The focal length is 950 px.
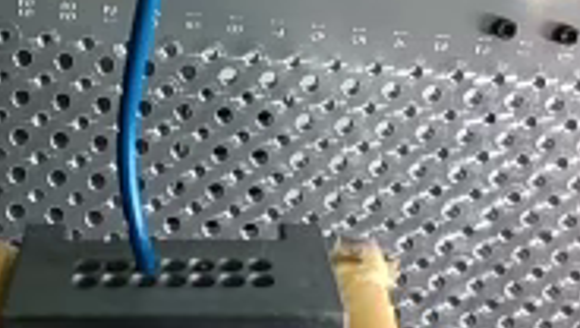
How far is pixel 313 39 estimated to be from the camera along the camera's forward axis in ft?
1.507

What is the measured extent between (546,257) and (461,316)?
0.053m

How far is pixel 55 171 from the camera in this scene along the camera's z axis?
1.528 feet

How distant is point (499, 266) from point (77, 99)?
23.5 centimetres

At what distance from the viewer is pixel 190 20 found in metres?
0.448

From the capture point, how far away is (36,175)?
1.519ft

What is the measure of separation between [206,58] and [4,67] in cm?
9.8

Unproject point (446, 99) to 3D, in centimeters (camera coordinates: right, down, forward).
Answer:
(7.6, -3.2, 47.8)

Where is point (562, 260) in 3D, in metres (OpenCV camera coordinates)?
(0.140, 0.050, 0.519)

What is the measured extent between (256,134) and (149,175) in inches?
2.26

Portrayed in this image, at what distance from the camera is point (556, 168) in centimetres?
49.8

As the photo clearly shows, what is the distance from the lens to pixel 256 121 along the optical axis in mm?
470

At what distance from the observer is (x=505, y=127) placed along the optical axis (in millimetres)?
488

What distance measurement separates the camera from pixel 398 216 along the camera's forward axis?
496mm

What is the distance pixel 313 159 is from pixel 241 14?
8.3cm

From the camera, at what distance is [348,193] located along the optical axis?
488 millimetres

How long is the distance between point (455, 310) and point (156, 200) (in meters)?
0.169

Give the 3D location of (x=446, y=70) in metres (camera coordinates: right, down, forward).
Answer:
(0.075, -0.045, 0.474)
